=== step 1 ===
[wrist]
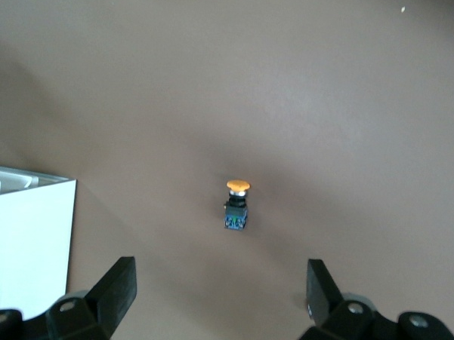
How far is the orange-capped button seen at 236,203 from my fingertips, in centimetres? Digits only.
32.8

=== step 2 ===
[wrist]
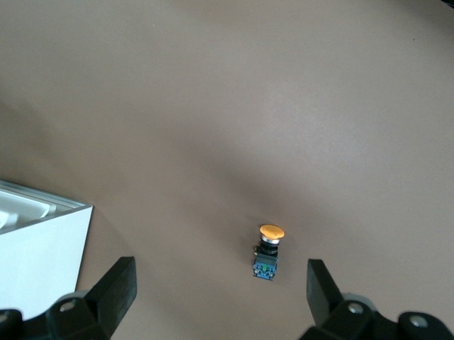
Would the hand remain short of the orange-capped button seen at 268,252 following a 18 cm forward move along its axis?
Yes

